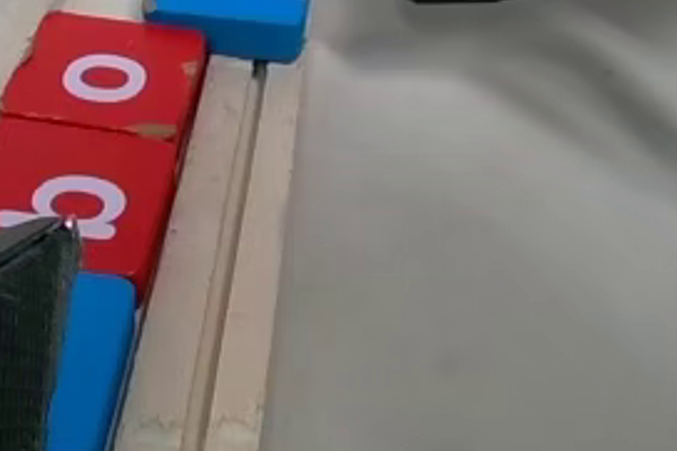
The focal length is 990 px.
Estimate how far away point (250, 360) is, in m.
0.146
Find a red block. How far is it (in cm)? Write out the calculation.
Pixel: (113, 75)
Edge pixels: (23, 60), (200, 88)
Span in the image = √((200 - 23)² + (88 - 60)²) = 179 px
True span ≈ 3.3 cm
Distance = focal length × true span / span in the image = 990 × 3.3 / 179 = 18.3 cm
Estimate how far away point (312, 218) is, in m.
0.173
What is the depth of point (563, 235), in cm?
17.9
